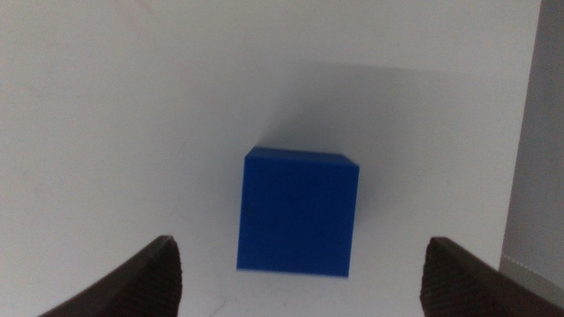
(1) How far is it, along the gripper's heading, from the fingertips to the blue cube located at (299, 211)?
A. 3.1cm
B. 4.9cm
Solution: B.
